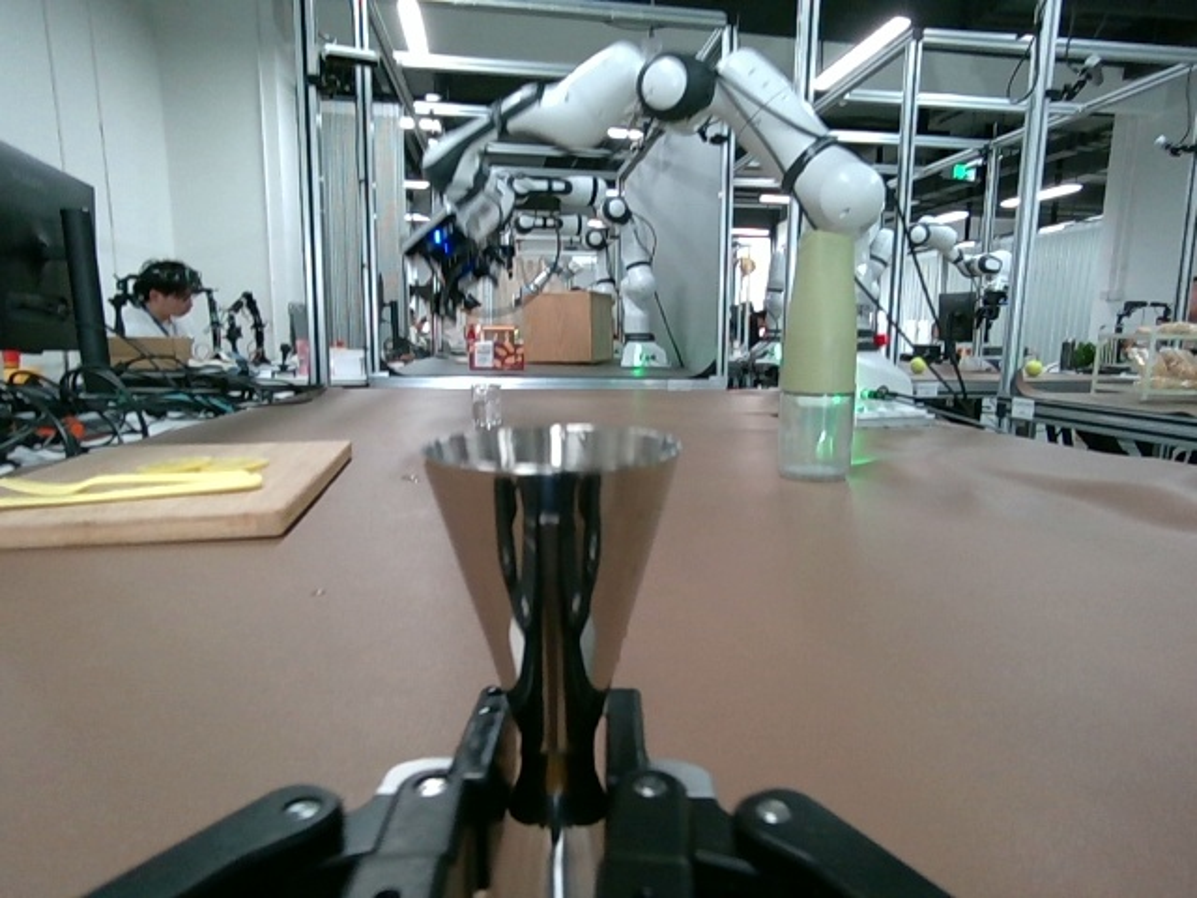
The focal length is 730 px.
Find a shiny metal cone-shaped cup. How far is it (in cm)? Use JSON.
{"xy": [550, 509], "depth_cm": 11.1}
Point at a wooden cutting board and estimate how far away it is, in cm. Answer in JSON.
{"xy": [302, 468], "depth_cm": 62.6}
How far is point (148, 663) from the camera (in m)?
0.297
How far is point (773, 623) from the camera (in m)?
0.348
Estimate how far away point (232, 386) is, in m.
1.479
